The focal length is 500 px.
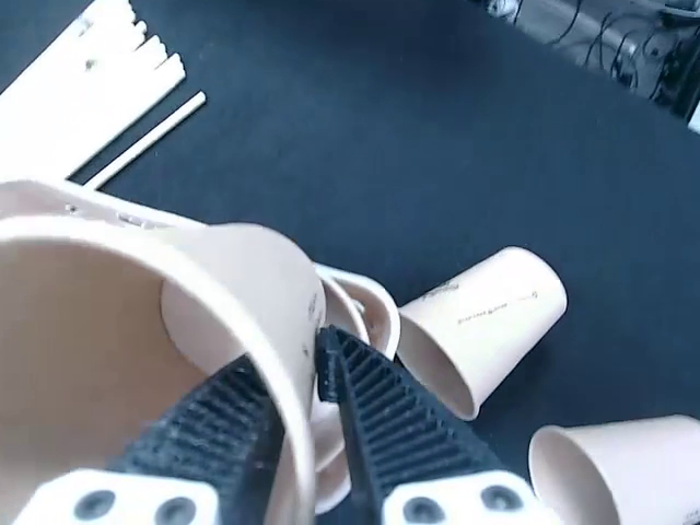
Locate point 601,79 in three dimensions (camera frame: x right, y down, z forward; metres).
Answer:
(0.190, -0.131, 0.368)

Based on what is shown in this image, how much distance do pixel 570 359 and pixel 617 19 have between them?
50.18 inches

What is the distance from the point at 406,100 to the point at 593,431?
243 millimetres

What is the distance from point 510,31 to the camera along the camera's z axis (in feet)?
1.213

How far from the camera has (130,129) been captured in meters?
0.332

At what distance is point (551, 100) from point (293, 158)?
192 mm

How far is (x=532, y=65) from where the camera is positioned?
366 mm

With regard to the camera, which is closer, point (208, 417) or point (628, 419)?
point (208, 417)

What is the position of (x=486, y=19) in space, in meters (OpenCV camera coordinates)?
(0.105, -0.176, 0.370)

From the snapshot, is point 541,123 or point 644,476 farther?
point 541,123

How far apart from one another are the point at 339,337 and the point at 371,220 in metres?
0.211

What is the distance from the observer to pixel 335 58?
1.162 feet

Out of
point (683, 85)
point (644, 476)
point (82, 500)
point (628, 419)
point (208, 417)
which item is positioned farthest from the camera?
point (683, 85)

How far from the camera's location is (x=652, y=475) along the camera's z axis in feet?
0.840

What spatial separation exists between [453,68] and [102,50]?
244 mm

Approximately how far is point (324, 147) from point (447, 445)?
278mm

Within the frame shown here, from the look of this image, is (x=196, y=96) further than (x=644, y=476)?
Yes

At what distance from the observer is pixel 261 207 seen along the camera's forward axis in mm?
331

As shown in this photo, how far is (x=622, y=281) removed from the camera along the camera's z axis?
33.9 centimetres

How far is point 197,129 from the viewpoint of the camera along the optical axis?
13.21 inches

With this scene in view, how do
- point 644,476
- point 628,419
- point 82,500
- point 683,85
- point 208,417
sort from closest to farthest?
point 82,500 → point 208,417 → point 644,476 → point 628,419 → point 683,85

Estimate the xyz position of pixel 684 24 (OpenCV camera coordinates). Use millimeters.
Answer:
(877, -598, 1271)

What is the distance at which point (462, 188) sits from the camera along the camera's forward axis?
34.4 centimetres
